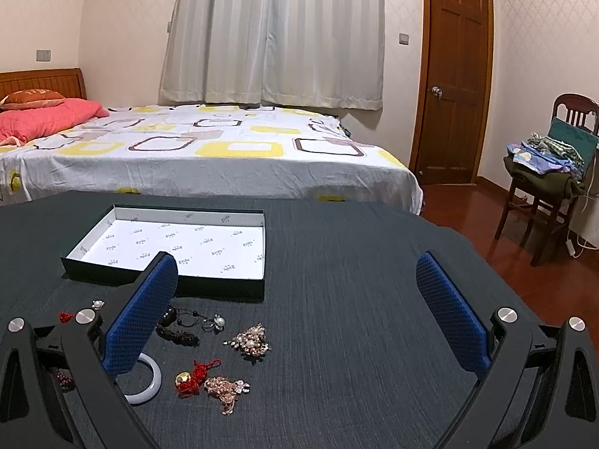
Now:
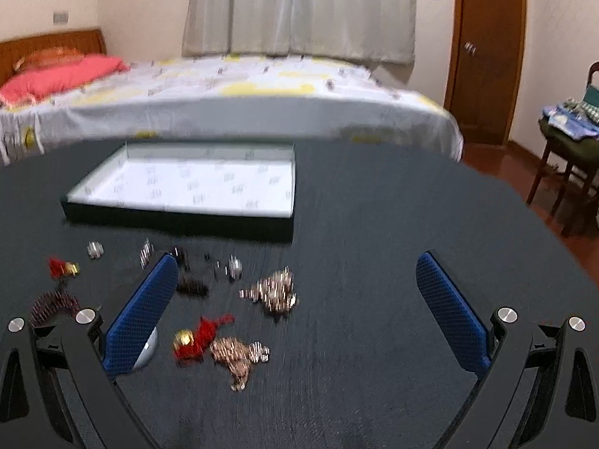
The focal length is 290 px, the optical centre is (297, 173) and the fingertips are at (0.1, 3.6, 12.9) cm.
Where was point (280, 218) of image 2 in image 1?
[253, 280]
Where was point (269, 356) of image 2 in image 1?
[250, 388]
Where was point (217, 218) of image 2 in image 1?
[200, 279]
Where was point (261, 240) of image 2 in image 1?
[238, 298]
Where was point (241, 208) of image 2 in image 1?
[220, 270]
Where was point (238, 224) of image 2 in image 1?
[218, 284]
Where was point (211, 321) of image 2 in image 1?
[203, 364]
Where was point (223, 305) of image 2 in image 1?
[211, 351]
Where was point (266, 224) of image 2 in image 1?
[241, 284]
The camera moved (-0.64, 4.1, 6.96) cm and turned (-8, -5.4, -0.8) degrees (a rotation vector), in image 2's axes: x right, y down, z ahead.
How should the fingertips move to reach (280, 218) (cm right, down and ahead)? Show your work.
Same point in image 1: (253, 280)
Lens distortion: too large to triangulate
Depth: about 30.4 cm
Right of the camera = (x - centre x) * depth / focal length = (280 - 297) * 30.4 / 290 = -1.8 cm
Down from the camera = (y - centre y) * depth / focal length = (218 - 173) * 30.4 / 290 = 4.7 cm
From the fingertips = (right, down, depth) - fingertips = (-1.8, 4.7, 30.4) - (0.1, 3.6, 12.9) = (-1.9, 1.1, 17.5) cm
If I closed now, would that point be between the fingertips? no
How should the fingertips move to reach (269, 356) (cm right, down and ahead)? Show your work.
Same point in image 1: (250, 388)
Lens distortion: too large to triangulate
Depth: about 19.0 cm
Right of the camera: about -2.1 cm
Down from the camera: about 14.1 cm
From the fingertips = (right, down, depth) - fingertips = (-2.1, 14.1, 19.0) - (0.1, 3.6, 12.9) = (-2.2, 10.5, 6.1) cm
If I closed now, would that point be between the fingertips? no
